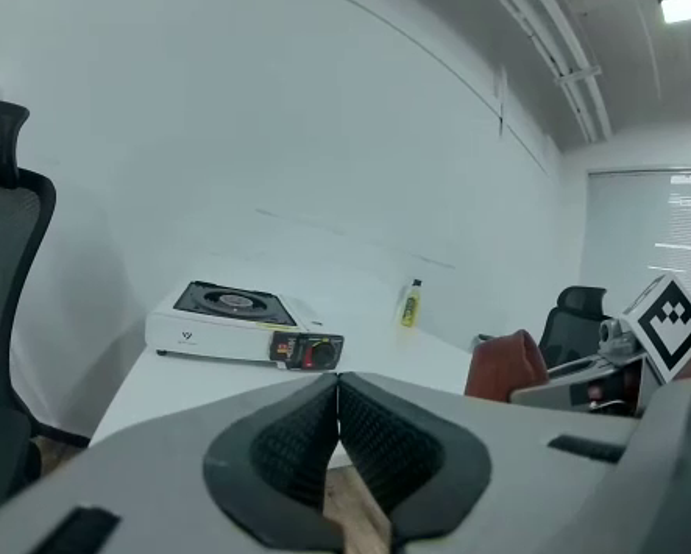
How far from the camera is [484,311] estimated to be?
1.42 meters

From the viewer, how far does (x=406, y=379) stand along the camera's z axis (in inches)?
19.41

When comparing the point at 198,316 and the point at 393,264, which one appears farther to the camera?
the point at 393,264

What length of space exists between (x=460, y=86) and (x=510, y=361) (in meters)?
1.54

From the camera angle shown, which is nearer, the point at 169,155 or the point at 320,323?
the point at 320,323

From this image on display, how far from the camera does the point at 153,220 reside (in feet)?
1.93

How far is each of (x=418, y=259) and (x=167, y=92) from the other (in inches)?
46.72

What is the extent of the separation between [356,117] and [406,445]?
3.321ft

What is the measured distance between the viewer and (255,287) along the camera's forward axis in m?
0.77

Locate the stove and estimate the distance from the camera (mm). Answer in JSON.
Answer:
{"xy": [242, 325], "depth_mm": 367}

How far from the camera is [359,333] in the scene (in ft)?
2.44

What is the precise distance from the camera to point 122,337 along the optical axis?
0.59 m

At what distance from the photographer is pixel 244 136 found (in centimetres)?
65.8

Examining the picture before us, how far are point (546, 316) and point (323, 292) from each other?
8.237ft

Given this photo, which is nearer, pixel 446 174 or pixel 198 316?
pixel 198 316

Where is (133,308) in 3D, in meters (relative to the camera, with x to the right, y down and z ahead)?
(-0.682, 0.113, 0.600)

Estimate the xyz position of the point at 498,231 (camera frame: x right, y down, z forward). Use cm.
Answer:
(98.4, -27.8, 135.9)

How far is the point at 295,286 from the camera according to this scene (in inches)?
32.75
